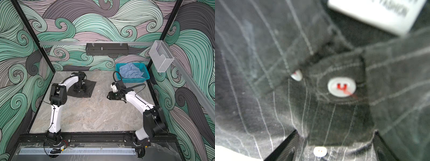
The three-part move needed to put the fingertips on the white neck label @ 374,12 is 2 cm to the right, 10 cm up and 0 cm back.
